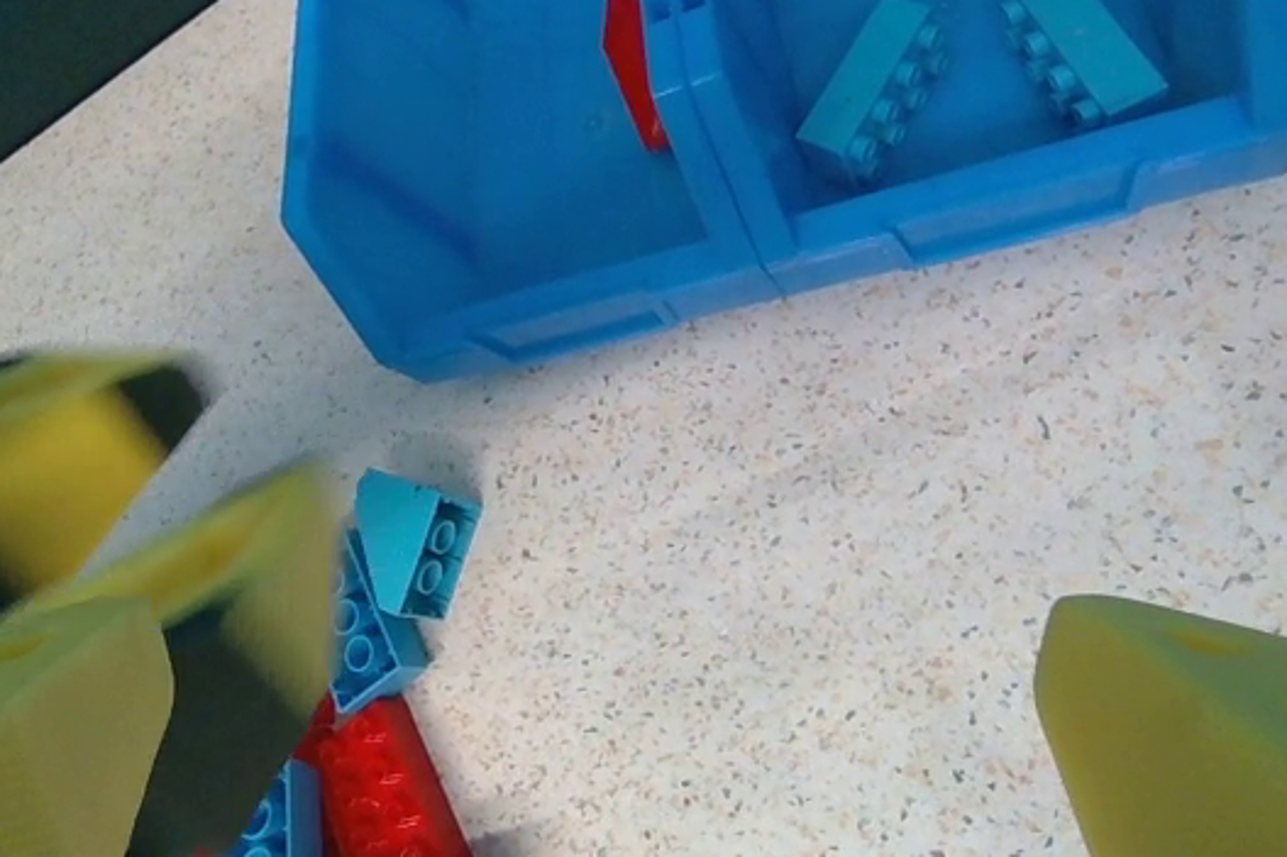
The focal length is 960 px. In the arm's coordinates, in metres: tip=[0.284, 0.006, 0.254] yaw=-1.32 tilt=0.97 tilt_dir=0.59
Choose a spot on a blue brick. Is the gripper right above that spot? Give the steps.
Blue brick: pixel (1083, 59)
Where the gripper would land: (945, 700)
Error right in the image ≈ 0.078 m
Error up in the image ≈ 0.188 m
Image right, in the arm's axes = (cos(yaw), sin(yaw)) = (cos(-1.32), sin(-1.32)) = (0.248, -0.969)
Image up, in the arm's axes = (-sin(yaw), cos(yaw)) = (0.969, 0.248)
Move = error right × image right + error up × image up = 0.078 × (0.248, -0.969) + 0.188 × (0.969, 0.248) = (0.202, -0.029) m
New position = tip + move = (0.284, 0.006) + (0.202, -0.029) = (0.486, -0.023) m
Length of the move = √(0.202² + (-0.029)²) = 0.204 m
Lined up (within 0.02 m)? 0.204 ≥ 0.02, so no
